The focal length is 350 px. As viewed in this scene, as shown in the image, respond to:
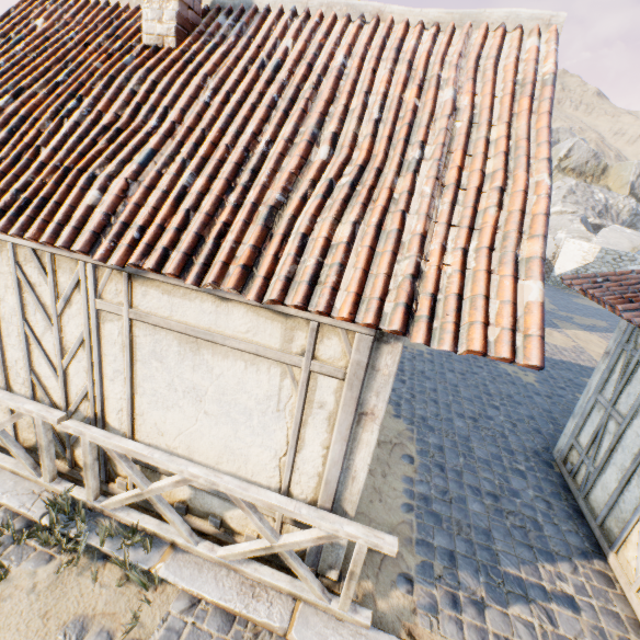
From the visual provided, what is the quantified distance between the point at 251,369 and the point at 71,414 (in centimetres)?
245

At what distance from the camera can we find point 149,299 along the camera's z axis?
320cm

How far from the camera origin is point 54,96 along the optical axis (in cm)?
409

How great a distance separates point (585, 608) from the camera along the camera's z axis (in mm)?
4029

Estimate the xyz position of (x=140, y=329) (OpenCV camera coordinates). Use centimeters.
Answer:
(-174, 9, 333)

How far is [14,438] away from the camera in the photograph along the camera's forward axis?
4002 millimetres

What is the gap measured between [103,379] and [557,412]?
8805 mm

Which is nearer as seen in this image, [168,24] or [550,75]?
[550,75]

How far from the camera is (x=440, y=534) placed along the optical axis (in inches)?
179

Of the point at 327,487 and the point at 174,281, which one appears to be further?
the point at 327,487

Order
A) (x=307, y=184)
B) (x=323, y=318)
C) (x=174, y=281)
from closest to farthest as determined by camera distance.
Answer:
(x=323, y=318) → (x=174, y=281) → (x=307, y=184)

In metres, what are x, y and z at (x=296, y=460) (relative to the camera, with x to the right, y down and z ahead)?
(-0.23, 1.34, 3.35)

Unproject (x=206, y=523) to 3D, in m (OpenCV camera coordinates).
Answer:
(-1.28, 2.28, 3.94)

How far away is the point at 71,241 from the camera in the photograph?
310 cm

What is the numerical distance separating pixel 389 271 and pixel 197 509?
337 cm

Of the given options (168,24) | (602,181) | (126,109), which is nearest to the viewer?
(126,109)

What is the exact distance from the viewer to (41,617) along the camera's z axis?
3.02 meters

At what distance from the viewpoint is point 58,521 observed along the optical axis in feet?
11.9

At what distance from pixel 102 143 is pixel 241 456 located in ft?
11.8

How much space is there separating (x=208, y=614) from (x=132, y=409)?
207cm

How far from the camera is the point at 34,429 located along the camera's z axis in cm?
420

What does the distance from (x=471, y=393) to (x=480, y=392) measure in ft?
0.89

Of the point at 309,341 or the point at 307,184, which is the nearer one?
the point at 309,341
